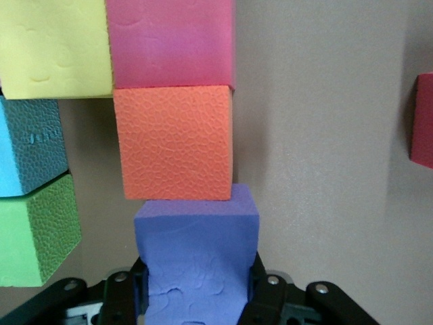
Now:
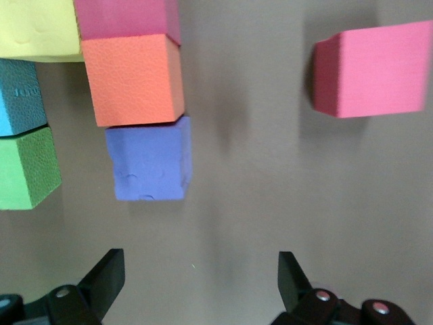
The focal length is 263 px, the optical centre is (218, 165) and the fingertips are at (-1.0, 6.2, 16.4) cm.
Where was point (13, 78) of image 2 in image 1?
[29, 121]
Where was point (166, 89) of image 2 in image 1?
[222, 158]
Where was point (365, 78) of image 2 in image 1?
out of view
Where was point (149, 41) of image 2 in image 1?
[205, 94]
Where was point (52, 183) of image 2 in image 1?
[70, 243]
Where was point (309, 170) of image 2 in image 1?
[398, 236]
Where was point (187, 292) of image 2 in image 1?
out of view
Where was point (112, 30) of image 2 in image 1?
[156, 77]
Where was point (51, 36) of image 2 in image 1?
[77, 72]
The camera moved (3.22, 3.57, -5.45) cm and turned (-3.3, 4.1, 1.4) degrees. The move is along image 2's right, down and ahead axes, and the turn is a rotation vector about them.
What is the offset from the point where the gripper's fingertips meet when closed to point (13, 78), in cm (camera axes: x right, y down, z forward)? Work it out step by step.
In image 1: (29, 121)
Lens distortion: small
Corrected for the turn = (29, 121) rotated by (3.3, -4.1, -1.4) degrees = (-5, 107)
Parallax in y = 107 - 78 = 29 px
Pixels from centre = 107 - 165 = -58 px
Depth = (focal length * move down - pixels from centre * move ahead) / parallax = (263 * 3.57 - (-58) * (-5.45)) / 29 = (938.91 - 316.1) / 29 = 622.81 / 29 = 21.5 cm
Right of the camera ≈ -16.9 cm
Down from the camera ≈ -7.2 cm
From the fingertips = (right, down, depth) - fingertips = (-16.9, -7.2, 21.5) - (-1.0, 6.2, 16.4) = (-15.9, -13.4, 5.1) cm
Is that point where the fingertips would close? no
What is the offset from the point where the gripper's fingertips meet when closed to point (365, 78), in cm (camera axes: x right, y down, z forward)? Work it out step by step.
In image 1: out of view, so can't triangulate
Estimated depth ≈ 18.3 cm
Right of the camera ≈ 10.4 cm
Down from the camera ≈ -6.1 cm
From the fingertips = (right, down, depth) - fingertips = (10.4, -6.1, 18.3) - (-1.0, 6.2, 16.4) = (11.4, -12.3, 1.9) cm
Is that point where the fingertips would close? no
